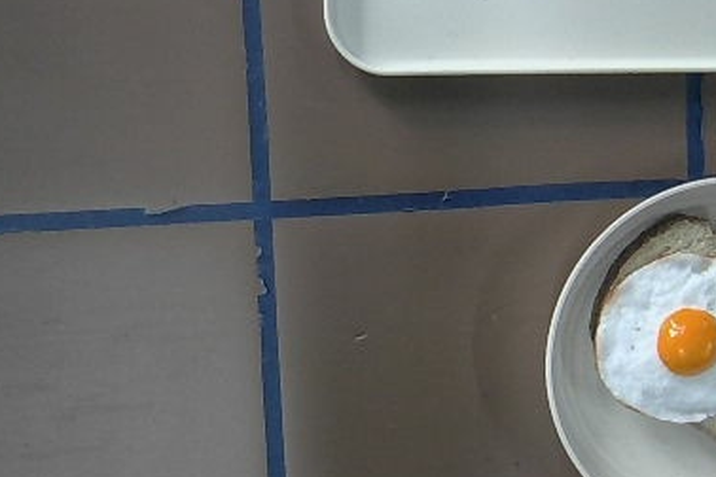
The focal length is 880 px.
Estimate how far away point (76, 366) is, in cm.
48.8
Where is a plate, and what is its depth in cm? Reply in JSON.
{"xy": [658, 470], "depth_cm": 49.5}
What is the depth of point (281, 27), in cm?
47.4
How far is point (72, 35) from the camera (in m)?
0.472
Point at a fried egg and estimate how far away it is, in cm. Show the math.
Position in the image: (679, 343)
Edges: (645, 265), (713, 415)
Apparent size = √((713 − 645)² + (415 − 265)²) = 165 px
Actual size ≈ 8.9 cm
Distance = focal length × actual size / apparent size = 880 × 8.9 / 165 = 47.5 cm
